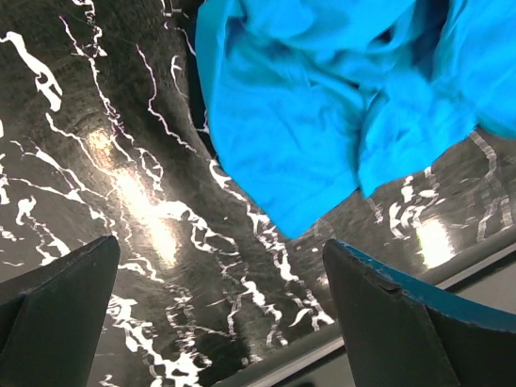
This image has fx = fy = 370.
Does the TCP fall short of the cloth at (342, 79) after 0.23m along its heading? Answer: no
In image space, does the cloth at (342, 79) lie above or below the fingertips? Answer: In the photo, the cloth at (342, 79) is above the fingertips.
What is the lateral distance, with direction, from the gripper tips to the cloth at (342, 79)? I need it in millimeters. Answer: That's 83mm right.
